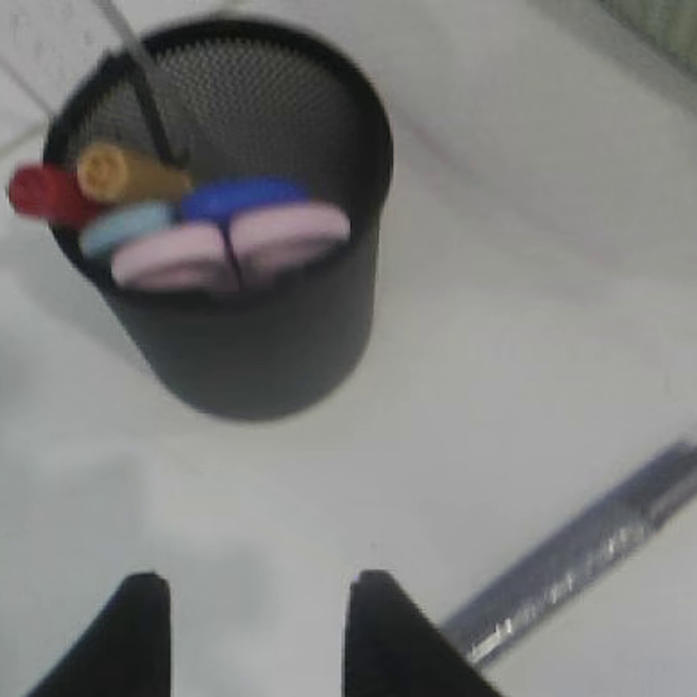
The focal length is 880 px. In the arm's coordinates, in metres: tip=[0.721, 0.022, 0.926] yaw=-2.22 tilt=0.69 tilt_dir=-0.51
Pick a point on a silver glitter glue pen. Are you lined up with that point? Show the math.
Silver glitter glue pen: pixel (636, 511)
Going straight down, the gripper lands at: (306, 666)
Error right in the image ≈ 0.098 m
Error up in the image ≈ 0.044 m
Image right, in the arm's axes = (cos(yaw), sin(yaw)) = (cos(-2.22), sin(-2.22)) = (-0.605, -0.797)
Image up, in the arm's axes = (-sin(yaw), cos(yaw)) = (0.797, -0.605)
Move = error right * image right + error up * image up = 0.098 * (-0.605, -0.797) + 0.044 * (0.797, -0.605) = (-0.024, -0.105) m
Target = tip + move = (0.721, 0.022) + (-0.024, -0.105) = (0.697, -0.083) m
Length of the move = sqrt((-0.024)^2 + (-0.105)^2) = 0.108 m
Lined up (within 0.02 m)? 0.108 >= 0.02, so no
